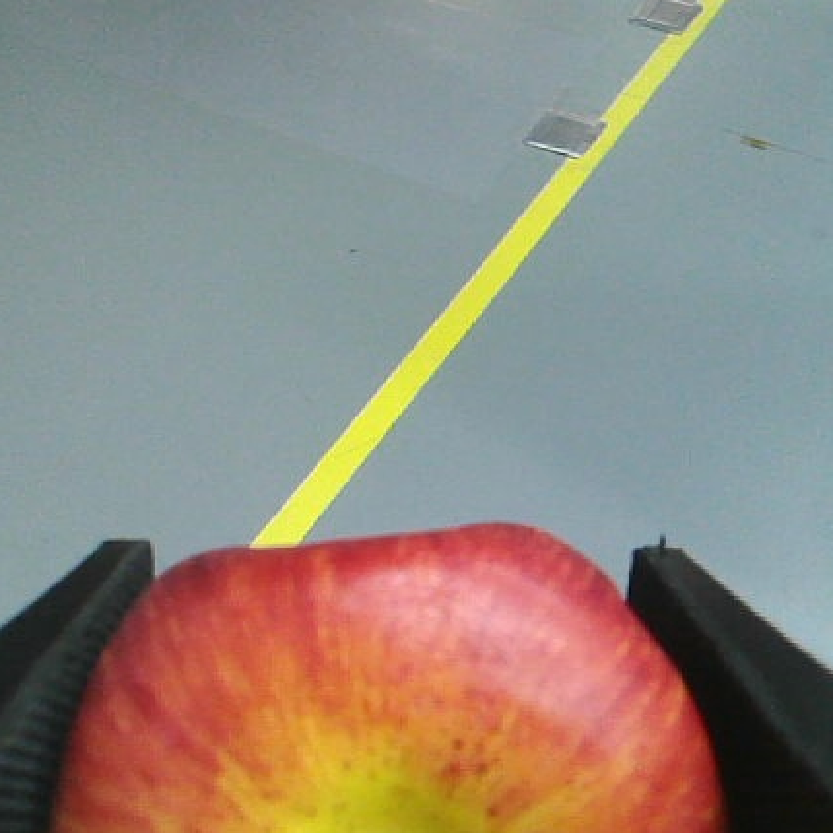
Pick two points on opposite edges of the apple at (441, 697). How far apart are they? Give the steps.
Real size ≈ 5.9 cm
Edge pixels: (86, 697), (688, 697)
Size in the image = 688 - 86 = 602 px
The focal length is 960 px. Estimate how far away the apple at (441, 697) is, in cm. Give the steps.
Depth = focal length * real size / size in the image = 960 * 5.9 / 602 = 9.4 cm
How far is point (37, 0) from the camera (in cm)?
230.1
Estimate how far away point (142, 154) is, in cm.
188.6
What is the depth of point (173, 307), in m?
1.61
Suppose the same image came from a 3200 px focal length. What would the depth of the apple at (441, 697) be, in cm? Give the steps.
Depth = focal length * real size / size in the image = 3200 * 5.9 / 602 = 31.4 cm
